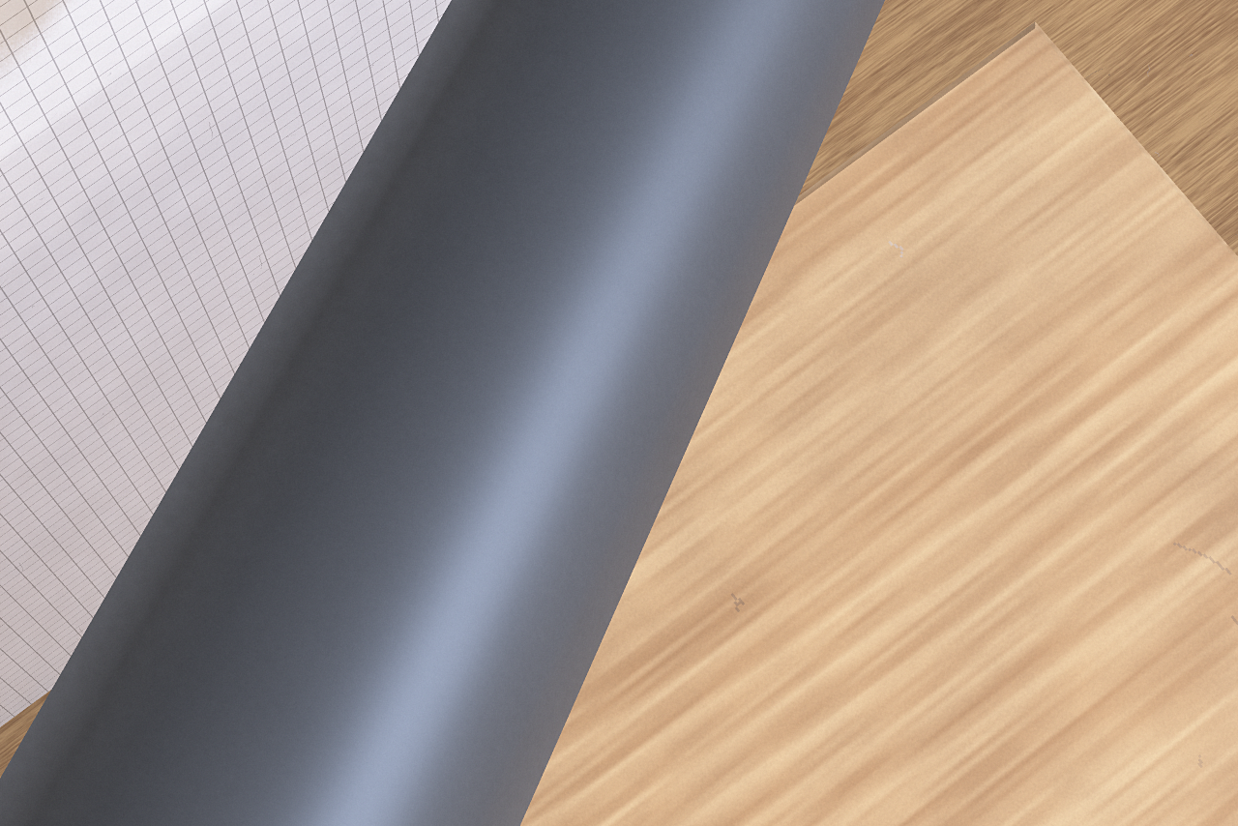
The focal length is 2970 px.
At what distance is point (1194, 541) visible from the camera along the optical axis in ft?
2.56

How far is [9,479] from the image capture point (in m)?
1.21

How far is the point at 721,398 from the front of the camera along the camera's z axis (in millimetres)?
791

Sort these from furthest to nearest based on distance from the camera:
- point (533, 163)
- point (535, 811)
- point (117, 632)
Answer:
point (535, 811) > point (533, 163) > point (117, 632)

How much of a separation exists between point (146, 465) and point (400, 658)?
1028mm

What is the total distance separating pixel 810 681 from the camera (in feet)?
2.53

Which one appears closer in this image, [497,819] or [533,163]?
[497,819]

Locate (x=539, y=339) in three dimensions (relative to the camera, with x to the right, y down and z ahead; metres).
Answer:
(-0.009, -0.008, 0.333)

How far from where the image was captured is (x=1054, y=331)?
79.6 cm

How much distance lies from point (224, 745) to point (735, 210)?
103mm

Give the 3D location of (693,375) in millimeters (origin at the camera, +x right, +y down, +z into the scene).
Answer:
(9, -4, 354)

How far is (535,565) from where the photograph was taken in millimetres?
322

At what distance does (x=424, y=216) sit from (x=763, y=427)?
0.45m

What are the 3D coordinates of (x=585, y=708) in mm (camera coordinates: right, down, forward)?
(-9, 76, 770)

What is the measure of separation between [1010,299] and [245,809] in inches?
20.90

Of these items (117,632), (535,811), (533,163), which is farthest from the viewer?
(535,811)

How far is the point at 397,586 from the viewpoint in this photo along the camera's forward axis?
310mm

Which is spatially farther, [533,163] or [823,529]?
[823,529]

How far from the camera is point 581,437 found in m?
0.33

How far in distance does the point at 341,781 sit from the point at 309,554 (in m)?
0.03

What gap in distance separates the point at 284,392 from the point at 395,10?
756 mm

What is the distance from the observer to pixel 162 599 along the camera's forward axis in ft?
1.02

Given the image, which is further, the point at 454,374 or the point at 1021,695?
the point at 1021,695
